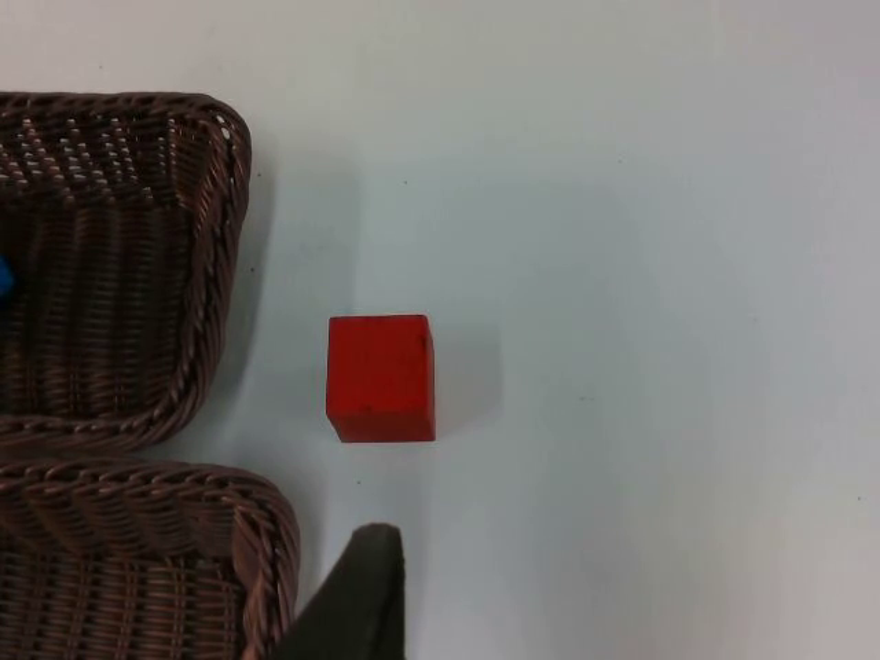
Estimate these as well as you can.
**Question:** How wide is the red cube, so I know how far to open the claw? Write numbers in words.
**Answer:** Five centimetres

